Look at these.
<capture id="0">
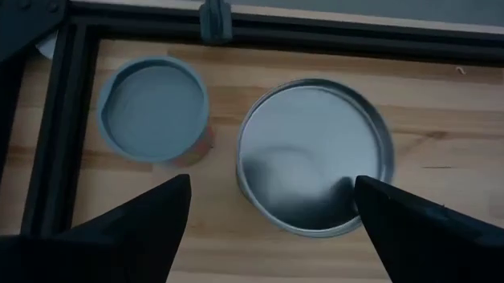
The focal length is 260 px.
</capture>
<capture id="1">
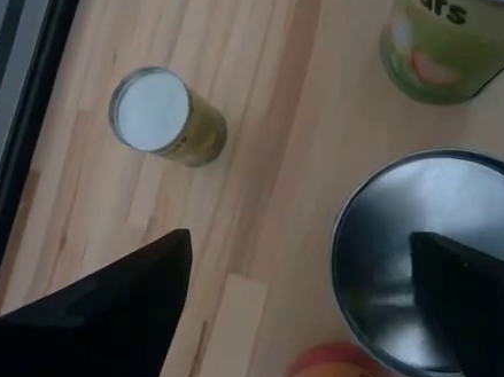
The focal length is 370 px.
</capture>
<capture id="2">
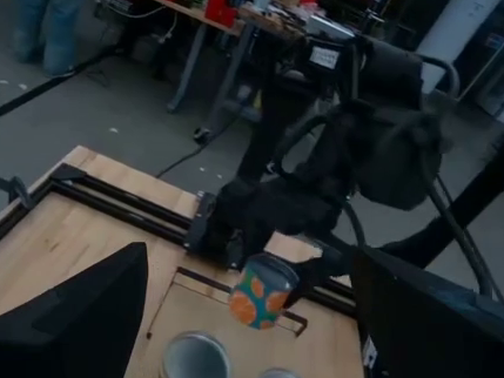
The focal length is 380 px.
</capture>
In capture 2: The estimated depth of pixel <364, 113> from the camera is 34.7 cm.
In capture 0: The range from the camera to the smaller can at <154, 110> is 15.7 cm.
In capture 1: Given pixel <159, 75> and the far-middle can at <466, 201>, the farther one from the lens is pixel <159, 75>.
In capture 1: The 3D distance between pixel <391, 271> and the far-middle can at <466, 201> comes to 3.1 cm.
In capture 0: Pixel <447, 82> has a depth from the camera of 22.5 cm.
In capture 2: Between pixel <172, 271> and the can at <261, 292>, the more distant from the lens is pixel <172, 271>.
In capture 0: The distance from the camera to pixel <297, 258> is 19.3 cm.
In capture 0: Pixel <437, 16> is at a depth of 22.8 cm.
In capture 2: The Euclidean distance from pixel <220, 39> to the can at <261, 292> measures 348.3 cm.
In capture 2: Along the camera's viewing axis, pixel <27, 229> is 67.5 cm out.
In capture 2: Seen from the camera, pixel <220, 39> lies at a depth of 353.7 cm.
